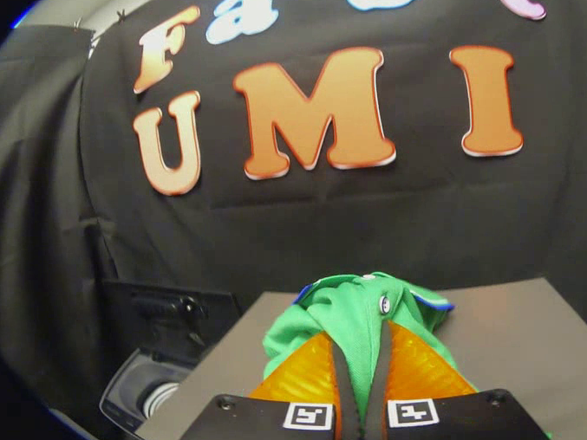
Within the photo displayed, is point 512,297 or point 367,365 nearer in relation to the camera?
point 367,365

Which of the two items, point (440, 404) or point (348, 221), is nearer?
point (440, 404)

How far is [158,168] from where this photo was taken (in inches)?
33.00

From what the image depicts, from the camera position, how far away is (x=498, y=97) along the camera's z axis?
456 millimetres

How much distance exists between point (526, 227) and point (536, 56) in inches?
20.19

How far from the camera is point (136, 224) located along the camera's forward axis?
37.99 inches

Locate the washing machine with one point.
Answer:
(146,397)

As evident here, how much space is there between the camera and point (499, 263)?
565 millimetres

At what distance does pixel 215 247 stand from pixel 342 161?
1.556 feet

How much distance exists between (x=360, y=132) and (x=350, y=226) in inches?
9.99

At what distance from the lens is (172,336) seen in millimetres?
518

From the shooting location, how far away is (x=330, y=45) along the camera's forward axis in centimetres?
55.3

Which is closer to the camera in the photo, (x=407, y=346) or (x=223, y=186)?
(x=407, y=346)

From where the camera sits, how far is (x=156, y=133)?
806 mm

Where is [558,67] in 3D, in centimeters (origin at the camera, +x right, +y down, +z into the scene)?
(61.8, -44.6, 35.9)

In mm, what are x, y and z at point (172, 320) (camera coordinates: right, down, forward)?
(-247, 219, 486)

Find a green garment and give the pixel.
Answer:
(354,310)

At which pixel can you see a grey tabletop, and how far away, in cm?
[527, 340], 16.7 cm

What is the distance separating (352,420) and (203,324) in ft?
1.572

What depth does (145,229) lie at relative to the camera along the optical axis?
0.950m
